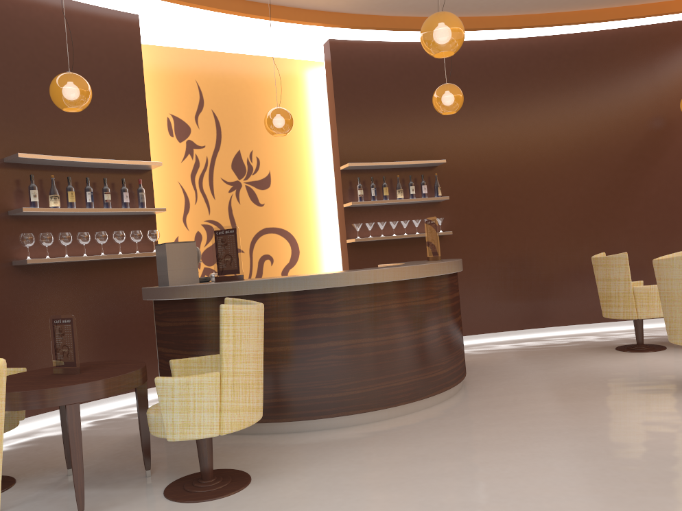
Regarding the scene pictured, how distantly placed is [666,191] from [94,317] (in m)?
6.82

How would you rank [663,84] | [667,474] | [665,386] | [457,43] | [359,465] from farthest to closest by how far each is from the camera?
[663,84], [665,386], [457,43], [359,465], [667,474]

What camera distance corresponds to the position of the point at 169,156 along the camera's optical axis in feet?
22.8

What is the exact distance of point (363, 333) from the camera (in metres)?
4.34

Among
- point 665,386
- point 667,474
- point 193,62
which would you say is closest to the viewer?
point 667,474

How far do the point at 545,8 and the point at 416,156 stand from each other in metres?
2.35

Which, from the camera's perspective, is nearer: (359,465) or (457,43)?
(359,465)

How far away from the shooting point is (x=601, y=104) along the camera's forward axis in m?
7.71

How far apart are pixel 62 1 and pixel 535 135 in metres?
5.53

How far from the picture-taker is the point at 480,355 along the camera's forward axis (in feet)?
22.0

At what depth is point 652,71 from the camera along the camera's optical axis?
765 centimetres

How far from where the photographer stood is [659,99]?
7.64m

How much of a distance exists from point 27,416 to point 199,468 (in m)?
2.24

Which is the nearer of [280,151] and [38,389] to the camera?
[38,389]

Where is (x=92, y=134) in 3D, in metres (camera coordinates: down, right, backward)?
(-1.13, -2.33, -5.69)

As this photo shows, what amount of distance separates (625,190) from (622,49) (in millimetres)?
1780

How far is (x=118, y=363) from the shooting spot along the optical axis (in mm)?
3676

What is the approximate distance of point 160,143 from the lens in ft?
22.6

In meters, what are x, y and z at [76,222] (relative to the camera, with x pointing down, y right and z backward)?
(-0.30, -2.40, -5.52)

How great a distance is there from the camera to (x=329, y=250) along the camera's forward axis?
7.92 metres

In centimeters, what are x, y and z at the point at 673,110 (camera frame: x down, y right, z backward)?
(-182, 417, -762)

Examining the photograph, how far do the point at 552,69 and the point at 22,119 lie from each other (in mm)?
6096

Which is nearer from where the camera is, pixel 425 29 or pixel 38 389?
pixel 38 389
